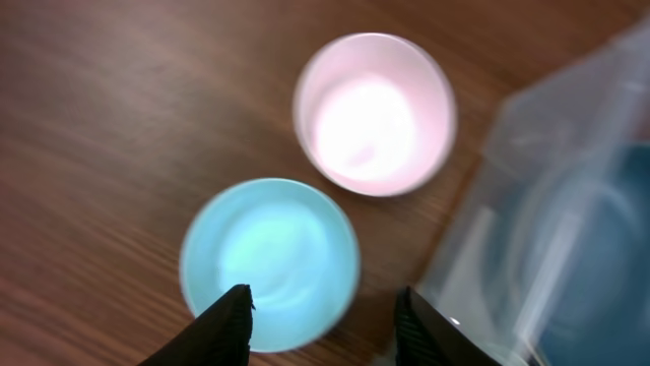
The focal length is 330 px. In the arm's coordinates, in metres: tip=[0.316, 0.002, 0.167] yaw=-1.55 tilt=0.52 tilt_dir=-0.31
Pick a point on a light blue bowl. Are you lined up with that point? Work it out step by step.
Light blue bowl: pixel (269, 258)
Where the gripper would land: (284, 231)
Error right in the picture ≈ -0.011 m
Error up in the picture ≈ -0.023 m
Picture right, in the arm's axes = (cos(yaw), sin(yaw)) = (cos(-1.55), sin(-1.55)) = (0.021, -1.000)
Picture up, in the arm's axes = (-sin(yaw), cos(yaw)) = (1.000, 0.021)
Move = error right × picture right + error up × picture up = -0.011 × (0.021, -1.000) + (-0.023) × (1.000, 0.021) = (-0.023, 0.011) m
New position = tip + move = (0.316, 0.002) + (-0.023, 0.011) = (0.293, 0.013) m
Length of the move = √((-0.023)² + 0.011²) = 0.025 m
Lined up (within 0.02 m)? 0.025 ≥ 0.02, so no
